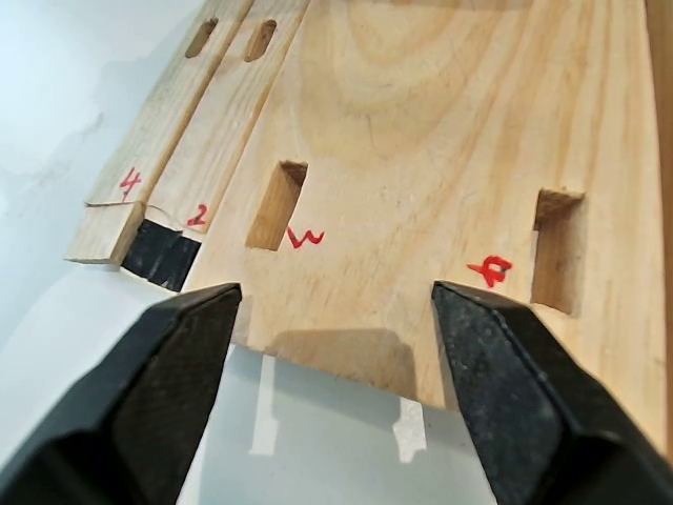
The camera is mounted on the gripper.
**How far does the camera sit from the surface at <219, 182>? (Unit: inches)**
5.2

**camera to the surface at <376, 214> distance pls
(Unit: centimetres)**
11.0

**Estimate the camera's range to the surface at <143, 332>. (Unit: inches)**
2.5

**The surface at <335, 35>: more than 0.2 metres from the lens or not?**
no

